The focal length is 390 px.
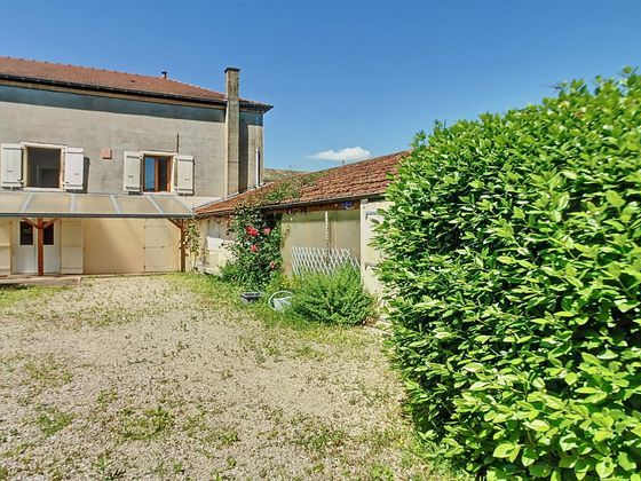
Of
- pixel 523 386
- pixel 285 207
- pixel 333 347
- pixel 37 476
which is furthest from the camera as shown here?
pixel 285 207

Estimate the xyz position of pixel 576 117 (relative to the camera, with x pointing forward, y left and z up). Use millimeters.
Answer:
(2871, -1754, 854)

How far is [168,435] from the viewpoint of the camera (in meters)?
3.91

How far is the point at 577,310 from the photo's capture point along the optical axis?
236 centimetres

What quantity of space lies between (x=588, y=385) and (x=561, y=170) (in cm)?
134

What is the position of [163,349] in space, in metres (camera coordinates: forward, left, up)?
(6.75, 2.88, -1.99)

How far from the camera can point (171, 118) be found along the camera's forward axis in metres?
18.2

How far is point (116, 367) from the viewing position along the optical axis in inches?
228

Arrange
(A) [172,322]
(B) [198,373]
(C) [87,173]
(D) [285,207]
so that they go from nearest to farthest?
(B) [198,373] → (A) [172,322] → (D) [285,207] → (C) [87,173]

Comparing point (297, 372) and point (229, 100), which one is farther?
point (229, 100)

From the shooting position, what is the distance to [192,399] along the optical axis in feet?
15.8

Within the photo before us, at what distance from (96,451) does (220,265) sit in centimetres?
1231

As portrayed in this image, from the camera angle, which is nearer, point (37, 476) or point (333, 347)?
point (37, 476)

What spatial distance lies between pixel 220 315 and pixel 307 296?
7.60 ft

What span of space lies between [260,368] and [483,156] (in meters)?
4.42

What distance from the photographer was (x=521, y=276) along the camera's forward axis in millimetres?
2784

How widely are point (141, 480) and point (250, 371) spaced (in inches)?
105

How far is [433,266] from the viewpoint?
3461 millimetres

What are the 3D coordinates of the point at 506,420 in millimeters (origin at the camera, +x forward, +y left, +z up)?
(2619, -1181, -1161)

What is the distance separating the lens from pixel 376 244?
436cm

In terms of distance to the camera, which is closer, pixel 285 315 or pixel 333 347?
pixel 333 347

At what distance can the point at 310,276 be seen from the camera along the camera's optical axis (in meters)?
9.42

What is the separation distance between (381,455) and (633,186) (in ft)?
9.79
